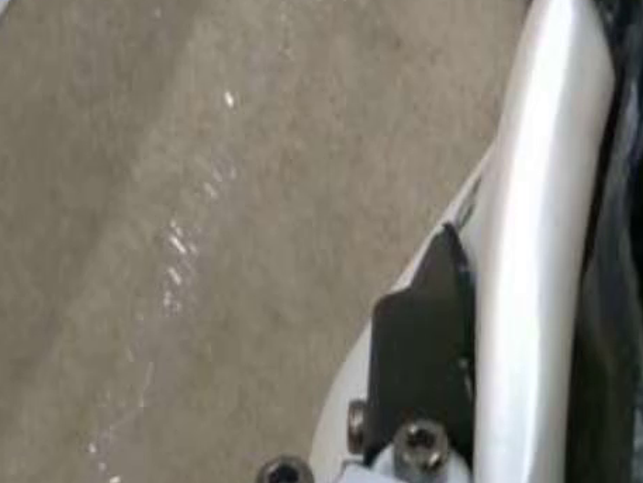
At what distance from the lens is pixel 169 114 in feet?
2.20

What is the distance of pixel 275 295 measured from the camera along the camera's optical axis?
2.050ft

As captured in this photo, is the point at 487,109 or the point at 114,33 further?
the point at 487,109

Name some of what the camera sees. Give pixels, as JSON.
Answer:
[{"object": "trash bin", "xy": [535, 241]}]

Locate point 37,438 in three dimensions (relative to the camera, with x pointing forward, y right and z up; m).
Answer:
(0.524, -0.204, -0.108)

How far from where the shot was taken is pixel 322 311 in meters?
0.63

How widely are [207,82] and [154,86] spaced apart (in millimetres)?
51

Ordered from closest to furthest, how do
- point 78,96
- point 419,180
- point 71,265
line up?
point 71,265 → point 78,96 → point 419,180

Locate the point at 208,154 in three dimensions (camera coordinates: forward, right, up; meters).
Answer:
(0.664, -0.102, 0.060)

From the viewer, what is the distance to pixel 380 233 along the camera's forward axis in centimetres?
68.4

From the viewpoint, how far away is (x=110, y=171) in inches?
24.77

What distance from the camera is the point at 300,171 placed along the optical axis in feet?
2.25

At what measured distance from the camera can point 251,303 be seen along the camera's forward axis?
0.61 metres

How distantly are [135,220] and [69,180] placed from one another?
2.31 inches

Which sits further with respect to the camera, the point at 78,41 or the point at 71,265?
the point at 78,41

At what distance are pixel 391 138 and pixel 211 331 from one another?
10.27 inches

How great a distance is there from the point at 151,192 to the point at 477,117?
1.227 ft

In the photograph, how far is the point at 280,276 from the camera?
63.4cm
